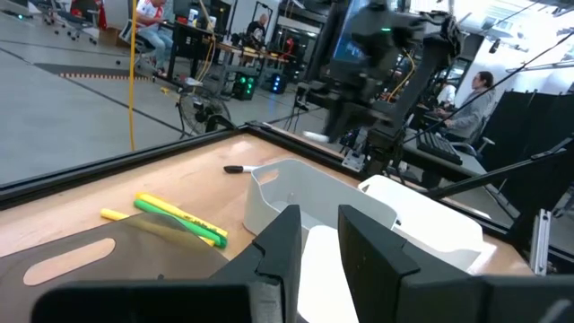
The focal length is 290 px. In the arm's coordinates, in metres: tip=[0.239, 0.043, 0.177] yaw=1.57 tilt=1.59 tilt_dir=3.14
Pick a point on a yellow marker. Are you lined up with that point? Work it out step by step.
Yellow marker: pixel (144, 196)
Where the gripper would land, going straight down: below the image
Gap right in the image ≈ -0.156 m
Gap up in the image ≈ 0.251 m
Image right, in the arm's axes = (cos(yaw), sin(yaw)) = (cos(1.57), sin(1.57)) = (0.001, 1.000)
Image up, in the arm's axes = (-sin(yaw), cos(yaw)) = (-1.000, 0.001)
Move = gap right * image right + gap up * image up = -0.156 * (0.001, 1.000) + 0.251 * (-1.000, 0.001) = (-0.251, -0.156) m
New position = tip + move = (0.239, 0.043) + (-0.251, -0.156) = (-0.012, -0.113) m
Length of the move = sqrt((-0.251)^2 + (-0.156)^2) = 0.296 m
Lined up (within 0.02 m)? 0.296 >= 0.02, so no
